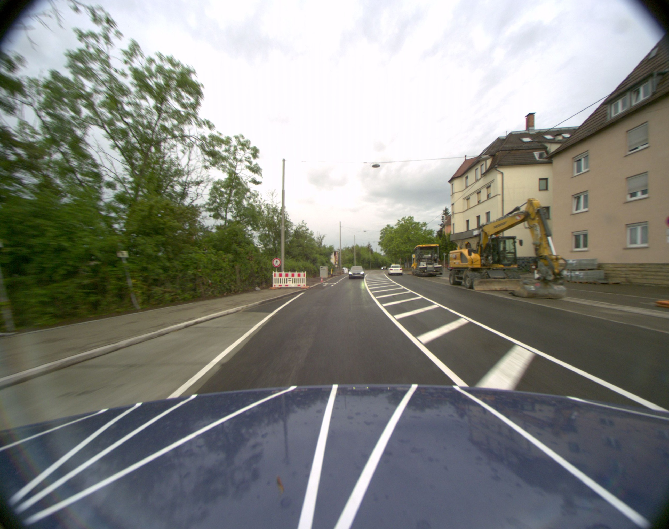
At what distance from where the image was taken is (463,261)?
15.3 metres

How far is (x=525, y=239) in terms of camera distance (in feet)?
86.9

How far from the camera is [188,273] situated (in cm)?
949

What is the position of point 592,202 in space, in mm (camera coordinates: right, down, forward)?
(17555, -4419, 16082)

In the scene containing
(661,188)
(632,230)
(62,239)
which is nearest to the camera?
(62,239)

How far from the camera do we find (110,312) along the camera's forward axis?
22.5 feet

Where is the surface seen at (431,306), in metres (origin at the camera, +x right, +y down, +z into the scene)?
(3.94, 1.61, 9.65)

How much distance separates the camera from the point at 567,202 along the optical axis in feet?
59.0

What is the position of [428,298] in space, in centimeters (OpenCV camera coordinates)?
(460, 158, 1172)

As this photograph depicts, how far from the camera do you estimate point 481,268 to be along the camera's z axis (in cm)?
1432

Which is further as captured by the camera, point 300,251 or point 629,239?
point 300,251

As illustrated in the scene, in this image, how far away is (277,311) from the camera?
8715 mm

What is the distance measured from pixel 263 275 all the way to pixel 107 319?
8189 mm

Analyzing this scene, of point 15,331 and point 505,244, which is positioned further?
point 505,244

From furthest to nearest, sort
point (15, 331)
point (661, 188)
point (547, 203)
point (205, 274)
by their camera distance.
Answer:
point (547, 203) → point (661, 188) → point (205, 274) → point (15, 331)

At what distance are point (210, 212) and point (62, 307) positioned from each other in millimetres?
11656

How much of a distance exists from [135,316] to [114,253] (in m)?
1.99

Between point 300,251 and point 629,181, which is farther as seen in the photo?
point 300,251

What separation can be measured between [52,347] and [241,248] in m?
8.98

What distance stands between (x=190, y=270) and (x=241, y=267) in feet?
11.5

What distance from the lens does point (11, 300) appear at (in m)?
5.75

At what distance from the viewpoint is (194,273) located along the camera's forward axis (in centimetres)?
974

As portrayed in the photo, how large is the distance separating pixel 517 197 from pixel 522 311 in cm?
2463
